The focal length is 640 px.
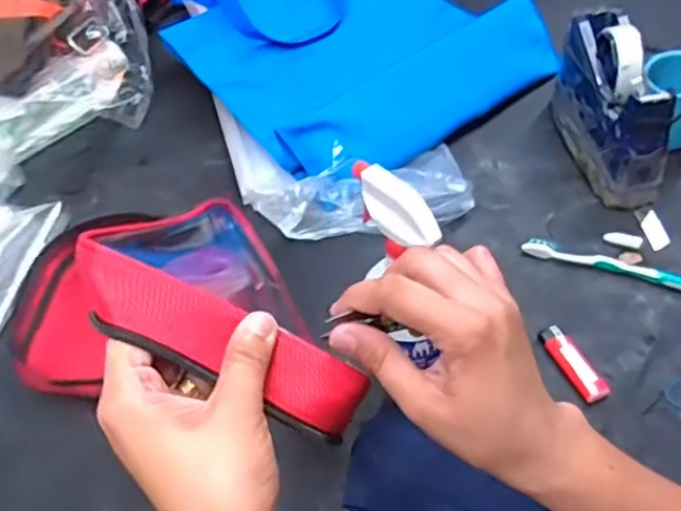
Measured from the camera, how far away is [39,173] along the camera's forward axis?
813mm

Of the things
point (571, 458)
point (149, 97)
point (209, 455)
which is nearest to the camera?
point (209, 455)

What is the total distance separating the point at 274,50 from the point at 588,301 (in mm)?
508

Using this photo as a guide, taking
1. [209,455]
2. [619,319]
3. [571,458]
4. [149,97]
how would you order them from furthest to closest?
[149,97] → [619,319] → [571,458] → [209,455]

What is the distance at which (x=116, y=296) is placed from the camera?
0.966 ft

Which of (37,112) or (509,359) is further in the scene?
(37,112)

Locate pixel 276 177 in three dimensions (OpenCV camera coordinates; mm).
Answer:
(-67, -81, 745)

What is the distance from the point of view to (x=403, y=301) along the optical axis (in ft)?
0.921

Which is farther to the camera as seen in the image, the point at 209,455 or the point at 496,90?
the point at 496,90

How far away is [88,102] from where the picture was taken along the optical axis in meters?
0.866

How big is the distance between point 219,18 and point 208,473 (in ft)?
2.373

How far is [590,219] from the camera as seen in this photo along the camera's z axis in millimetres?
671

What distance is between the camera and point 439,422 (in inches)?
11.03

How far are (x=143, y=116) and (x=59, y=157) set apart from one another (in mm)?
113

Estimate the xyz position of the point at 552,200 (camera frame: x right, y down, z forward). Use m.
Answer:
(0.233, -0.056, 0.696)

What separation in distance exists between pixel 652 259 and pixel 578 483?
41.7cm

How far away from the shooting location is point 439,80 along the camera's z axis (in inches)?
33.36

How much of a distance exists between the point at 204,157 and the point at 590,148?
1.473 ft

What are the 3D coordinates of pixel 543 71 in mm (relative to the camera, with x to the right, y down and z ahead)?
(256, -222, 821)

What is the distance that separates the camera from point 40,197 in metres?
0.794

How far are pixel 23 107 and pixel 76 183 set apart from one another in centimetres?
11.2

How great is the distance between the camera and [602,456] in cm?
29.9

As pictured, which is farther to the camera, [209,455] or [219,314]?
[219,314]
